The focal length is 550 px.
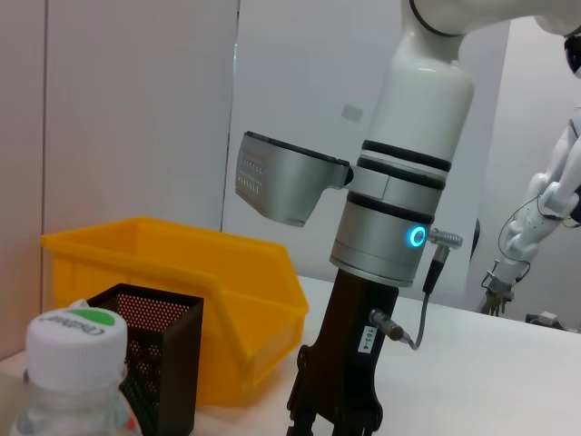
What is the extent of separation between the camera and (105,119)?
1.991ft

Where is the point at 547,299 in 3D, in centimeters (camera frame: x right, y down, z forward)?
(111.7, 33.5, 236.9)

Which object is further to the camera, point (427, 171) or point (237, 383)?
point (237, 383)

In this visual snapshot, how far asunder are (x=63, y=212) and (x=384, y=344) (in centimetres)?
38.2

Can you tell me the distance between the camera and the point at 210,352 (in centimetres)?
45.9

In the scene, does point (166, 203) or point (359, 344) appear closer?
point (359, 344)

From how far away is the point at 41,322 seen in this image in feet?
0.603

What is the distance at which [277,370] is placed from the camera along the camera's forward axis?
0.557 m

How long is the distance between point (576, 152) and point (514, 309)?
32.94 inches

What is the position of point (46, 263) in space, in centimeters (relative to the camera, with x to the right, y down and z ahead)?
(-23.7, 4.3, 55.5)

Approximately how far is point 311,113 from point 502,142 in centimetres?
171.1

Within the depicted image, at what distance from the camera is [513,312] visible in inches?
95.23

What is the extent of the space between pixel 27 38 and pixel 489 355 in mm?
581

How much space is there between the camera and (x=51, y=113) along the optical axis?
1.737 ft

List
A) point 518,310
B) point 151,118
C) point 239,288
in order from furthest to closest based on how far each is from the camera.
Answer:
point 518,310, point 151,118, point 239,288

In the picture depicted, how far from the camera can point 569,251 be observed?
2.319 metres

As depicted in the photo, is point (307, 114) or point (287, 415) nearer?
point (287, 415)

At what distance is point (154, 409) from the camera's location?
1.201 feet

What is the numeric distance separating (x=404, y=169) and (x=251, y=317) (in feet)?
0.971

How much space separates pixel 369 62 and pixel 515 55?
1.721 metres

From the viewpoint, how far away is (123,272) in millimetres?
479

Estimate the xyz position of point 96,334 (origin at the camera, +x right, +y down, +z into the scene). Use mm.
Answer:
(-61, 37, 181)

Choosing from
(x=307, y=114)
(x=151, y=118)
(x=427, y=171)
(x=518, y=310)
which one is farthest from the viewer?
(x=518, y=310)
